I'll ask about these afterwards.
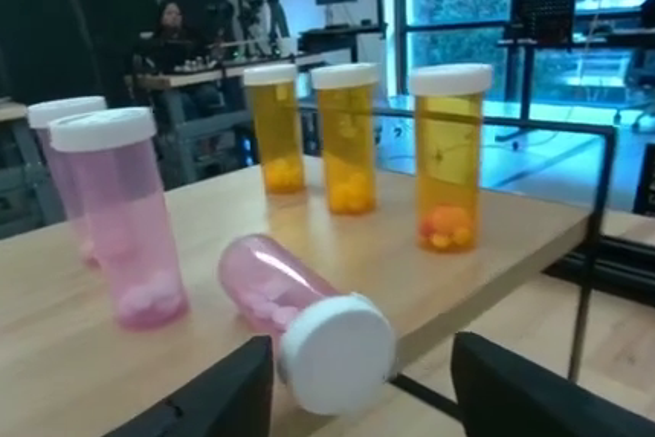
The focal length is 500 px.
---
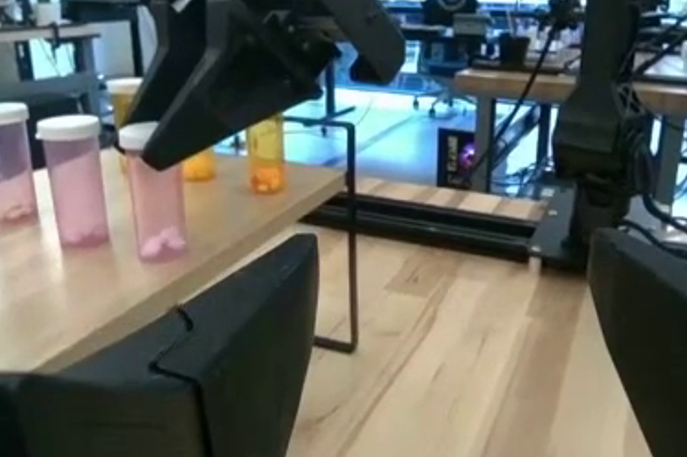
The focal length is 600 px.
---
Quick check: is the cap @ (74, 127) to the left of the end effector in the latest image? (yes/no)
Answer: Yes.
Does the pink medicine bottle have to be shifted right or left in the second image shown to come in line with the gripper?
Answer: Right.
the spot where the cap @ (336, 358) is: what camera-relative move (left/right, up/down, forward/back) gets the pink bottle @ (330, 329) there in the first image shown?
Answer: Right by 0.001 meters, then down by 0.007 meters, then forward by 0.002 meters.
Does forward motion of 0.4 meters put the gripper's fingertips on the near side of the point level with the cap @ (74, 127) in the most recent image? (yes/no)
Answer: No.
